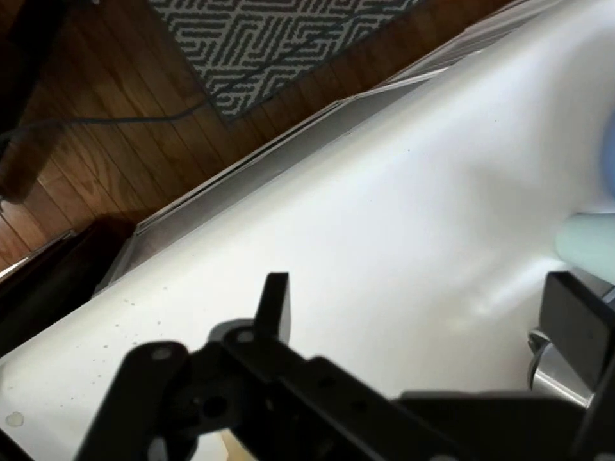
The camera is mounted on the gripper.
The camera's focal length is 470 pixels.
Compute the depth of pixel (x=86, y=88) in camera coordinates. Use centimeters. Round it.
Approximately 110cm.
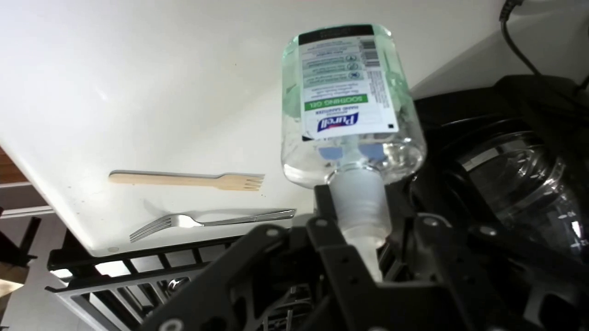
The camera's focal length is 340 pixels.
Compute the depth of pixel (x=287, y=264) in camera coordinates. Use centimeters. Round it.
Approximately 12cm.
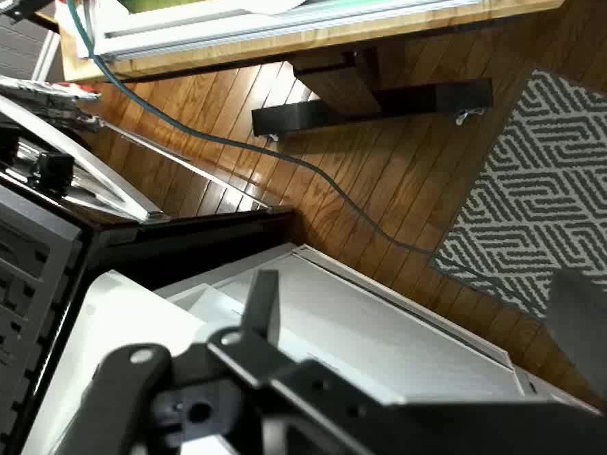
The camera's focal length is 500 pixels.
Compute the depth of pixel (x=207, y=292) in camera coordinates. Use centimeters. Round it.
Approximately 73cm.
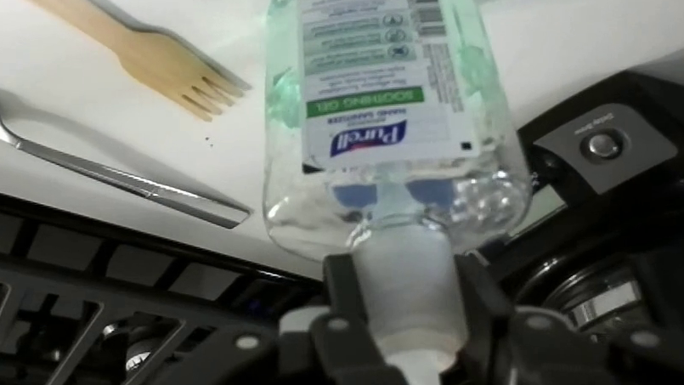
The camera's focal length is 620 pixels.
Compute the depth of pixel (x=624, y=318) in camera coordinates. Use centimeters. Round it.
Approximately 29cm.
